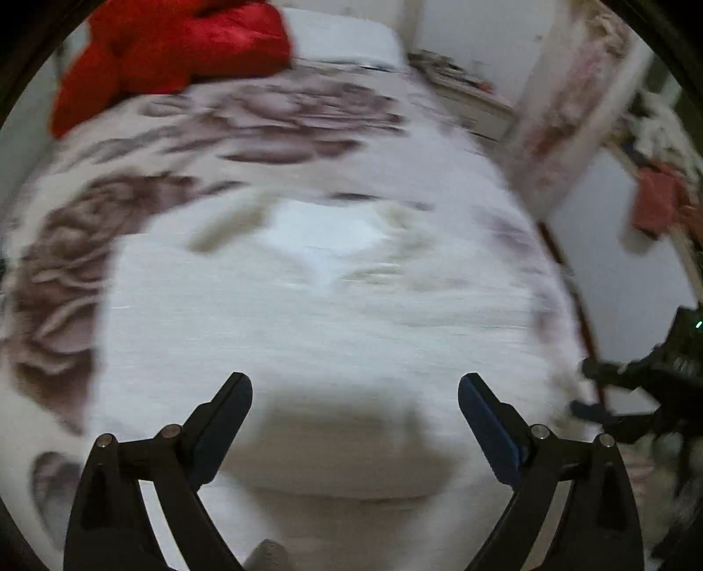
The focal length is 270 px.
Please report the distance between the lens and the point at 386,199. (Unit: millimetres) Return JSON.
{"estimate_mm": 335}
Estimate the real-world distance between the point at 386,199 and the point at 530,323. (Unit: millimetres) Return JSON.
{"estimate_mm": 246}
I'd like the distance from the camera to the point at 525,262. (Unit: millimetres) Return JSON.
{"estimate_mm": 340}
Say which is nearer to the lens: the point at 315,121 or the point at 530,323. Return JSON.
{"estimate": "point at 530,323"}
Distance, the point at 394,489 to the point at 315,121, in millimetres? Return JSON.
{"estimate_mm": 567}
Is the point at 394,489 nearer the camera than the point at 404,110 is? Return JSON.
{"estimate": true}
